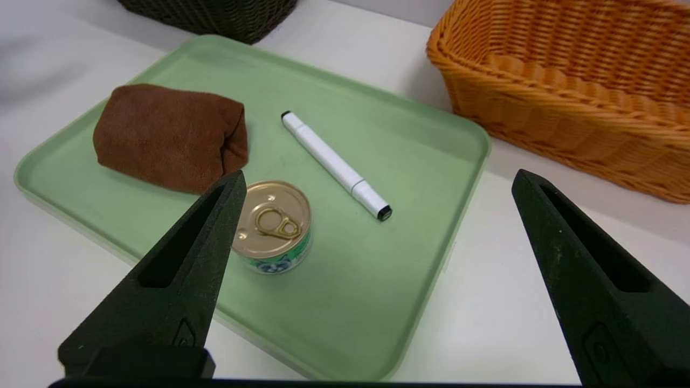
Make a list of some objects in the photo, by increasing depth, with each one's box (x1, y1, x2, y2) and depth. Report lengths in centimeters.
1. tin can: [232, 181, 312, 274], 24.9 cm
2. green tray: [15, 36, 490, 380], 25.3 cm
3. brown rolled towel: [93, 84, 248, 193], 27.9 cm
4. white marker pen: [281, 111, 392, 221], 30.0 cm
5. orange wicker basket: [427, 0, 690, 203], 37.5 cm

